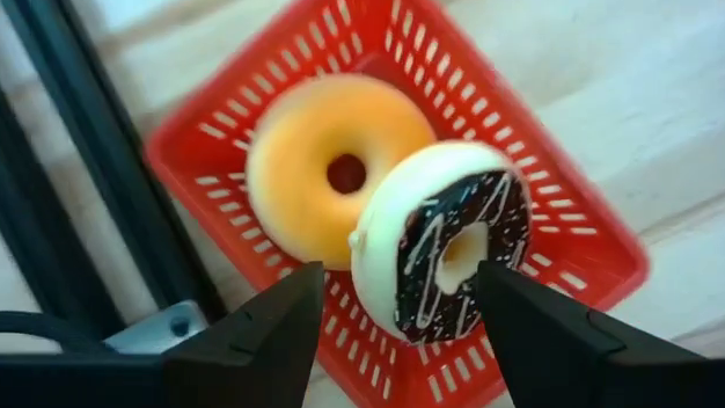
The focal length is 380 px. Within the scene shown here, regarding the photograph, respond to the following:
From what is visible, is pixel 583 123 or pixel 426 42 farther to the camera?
pixel 583 123

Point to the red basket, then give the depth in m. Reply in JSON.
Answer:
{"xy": [227, 136], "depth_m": 0.154}

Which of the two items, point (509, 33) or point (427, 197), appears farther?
point (509, 33)

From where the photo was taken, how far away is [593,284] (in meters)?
0.141

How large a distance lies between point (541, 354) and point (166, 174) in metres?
0.132

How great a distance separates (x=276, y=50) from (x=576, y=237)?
0.138 meters

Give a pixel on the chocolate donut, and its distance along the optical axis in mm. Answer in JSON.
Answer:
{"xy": [446, 257], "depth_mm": 137}

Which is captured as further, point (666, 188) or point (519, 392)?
point (666, 188)

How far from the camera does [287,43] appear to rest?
0.141 metres

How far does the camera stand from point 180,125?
0.456ft

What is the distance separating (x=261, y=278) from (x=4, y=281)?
0.552 ft

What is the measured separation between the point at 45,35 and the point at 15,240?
100 millimetres

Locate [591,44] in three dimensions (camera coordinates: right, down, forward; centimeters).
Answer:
(11.1, -7.7, 18.0)

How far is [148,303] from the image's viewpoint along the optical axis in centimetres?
20.0

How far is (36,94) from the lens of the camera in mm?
197

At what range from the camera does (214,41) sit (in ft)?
0.629

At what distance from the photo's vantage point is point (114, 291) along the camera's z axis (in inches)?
7.93

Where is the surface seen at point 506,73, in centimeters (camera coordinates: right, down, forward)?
(7.1, -6.4, 18.3)

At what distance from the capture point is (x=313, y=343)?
0.303ft
